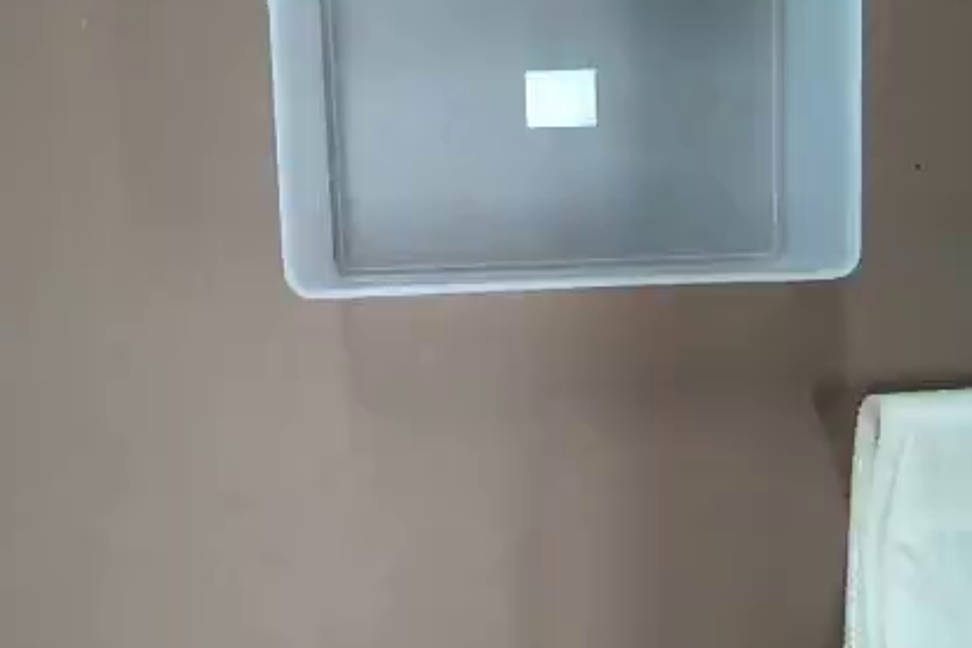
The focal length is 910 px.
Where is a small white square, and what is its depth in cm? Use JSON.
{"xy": [562, 97], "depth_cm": 59.6}
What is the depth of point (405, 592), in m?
0.633
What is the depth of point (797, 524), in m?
0.627
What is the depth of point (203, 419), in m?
0.619
